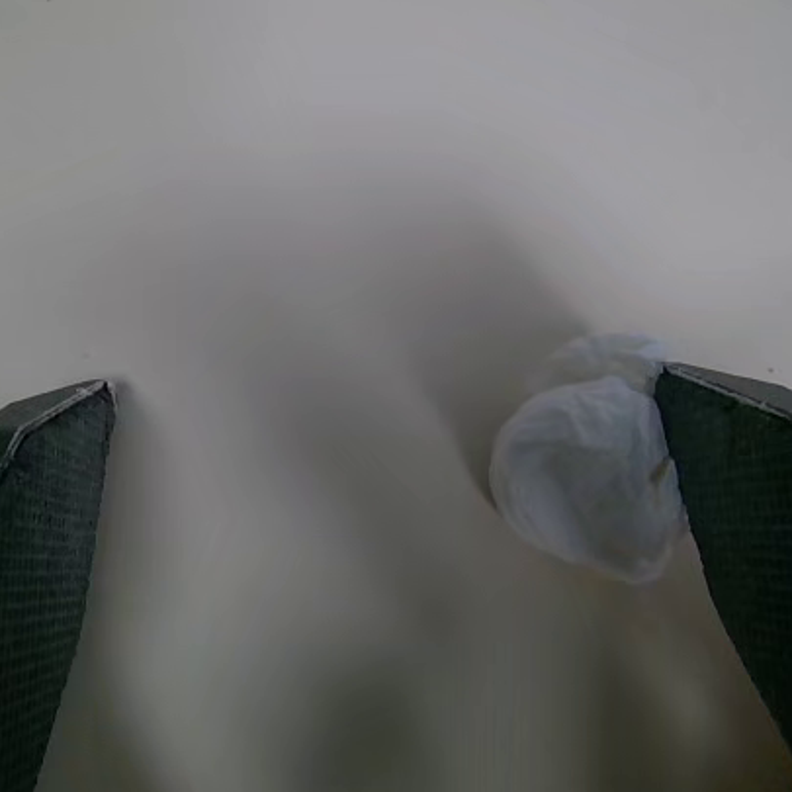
0.5 inches of clearance, enough for the small translucent white wad? Answer yes or no.
no
Camera-to-small translucent white wad range? Reply in plain English.
Maybe 3.9 inches.
